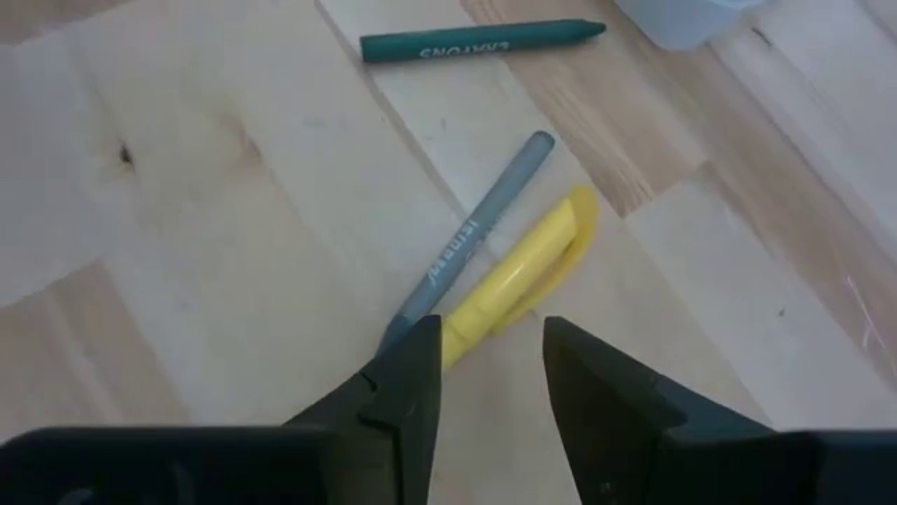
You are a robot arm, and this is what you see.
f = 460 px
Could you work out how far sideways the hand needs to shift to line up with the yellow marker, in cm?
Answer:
right 0.6 cm
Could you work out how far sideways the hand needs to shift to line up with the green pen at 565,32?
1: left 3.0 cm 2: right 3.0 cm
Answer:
2: right 3.0 cm
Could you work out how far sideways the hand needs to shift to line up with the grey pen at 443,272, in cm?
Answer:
left 1.3 cm
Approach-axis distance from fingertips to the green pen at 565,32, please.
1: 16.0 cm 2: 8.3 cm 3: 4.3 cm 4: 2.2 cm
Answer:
2: 8.3 cm
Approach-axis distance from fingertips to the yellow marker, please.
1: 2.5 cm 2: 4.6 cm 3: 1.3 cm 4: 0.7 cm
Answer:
1: 2.5 cm
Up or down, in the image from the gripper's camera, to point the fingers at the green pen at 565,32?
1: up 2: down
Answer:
1: up
